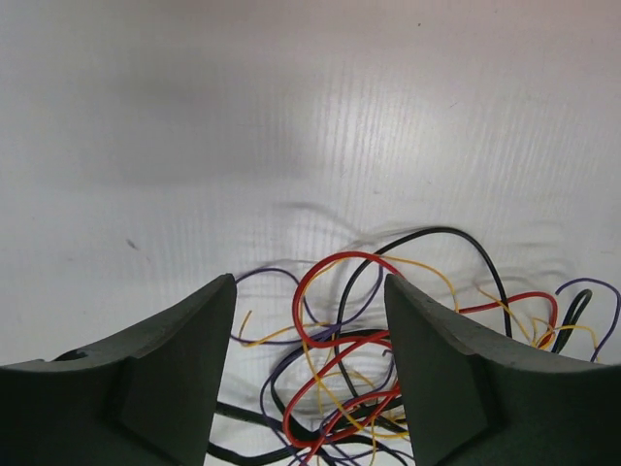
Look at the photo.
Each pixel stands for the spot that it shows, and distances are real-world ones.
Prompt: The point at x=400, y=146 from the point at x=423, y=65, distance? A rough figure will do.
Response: about 40 millimetres

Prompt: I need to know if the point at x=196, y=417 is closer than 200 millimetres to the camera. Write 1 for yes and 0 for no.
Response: 1

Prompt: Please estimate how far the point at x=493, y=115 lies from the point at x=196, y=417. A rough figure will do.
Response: about 199 millimetres

